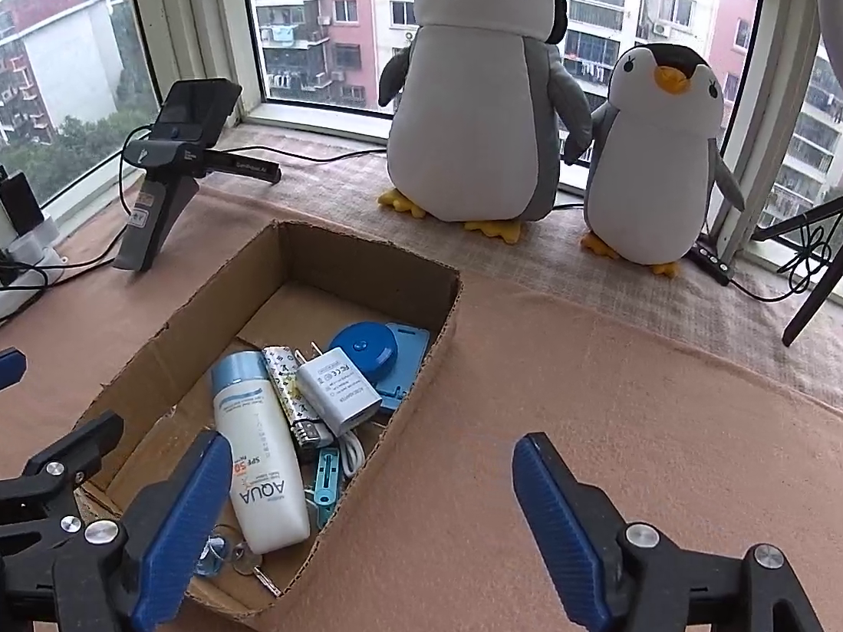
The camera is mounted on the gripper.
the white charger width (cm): 5.0
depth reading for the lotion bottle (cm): 25.7
